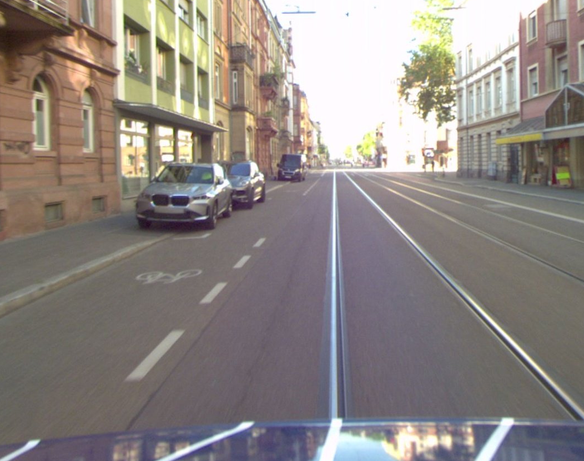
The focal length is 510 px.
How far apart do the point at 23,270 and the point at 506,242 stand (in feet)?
28.2

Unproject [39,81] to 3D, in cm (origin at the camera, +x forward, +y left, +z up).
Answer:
(1220, 590, 357)

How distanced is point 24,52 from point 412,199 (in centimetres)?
1487

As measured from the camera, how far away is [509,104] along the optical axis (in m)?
30.2

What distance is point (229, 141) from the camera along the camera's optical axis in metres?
32.1

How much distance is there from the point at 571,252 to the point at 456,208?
8.09 m

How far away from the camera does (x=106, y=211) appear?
49.5 feet

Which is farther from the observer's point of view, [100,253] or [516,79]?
[516,79]

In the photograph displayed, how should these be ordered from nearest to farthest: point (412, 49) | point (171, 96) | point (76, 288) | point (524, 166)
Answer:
point (76, 288), point (171, 96), point (524, 166), point (412, 49)

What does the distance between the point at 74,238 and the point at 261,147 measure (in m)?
33.4

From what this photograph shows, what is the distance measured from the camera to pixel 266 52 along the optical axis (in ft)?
155

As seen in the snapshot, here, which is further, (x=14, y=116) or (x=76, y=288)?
(x=14, y=116)

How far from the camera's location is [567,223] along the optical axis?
12.3 metres

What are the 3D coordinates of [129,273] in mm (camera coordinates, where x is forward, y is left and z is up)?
(8704, 2611, -654)

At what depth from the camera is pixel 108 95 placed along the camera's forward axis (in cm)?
1531

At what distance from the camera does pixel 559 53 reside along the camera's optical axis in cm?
2365

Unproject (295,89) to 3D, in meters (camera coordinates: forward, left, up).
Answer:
(75.36, -0.69, 21.75)

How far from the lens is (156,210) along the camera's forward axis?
1204 centimetres

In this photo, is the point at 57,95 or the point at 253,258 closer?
the point at 253,258

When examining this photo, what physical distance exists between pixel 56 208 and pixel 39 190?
0.66 metres

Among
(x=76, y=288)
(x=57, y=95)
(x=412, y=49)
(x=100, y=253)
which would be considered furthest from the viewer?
(x=412, y=49)

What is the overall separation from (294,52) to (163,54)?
193 feet

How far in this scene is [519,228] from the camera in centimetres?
1174
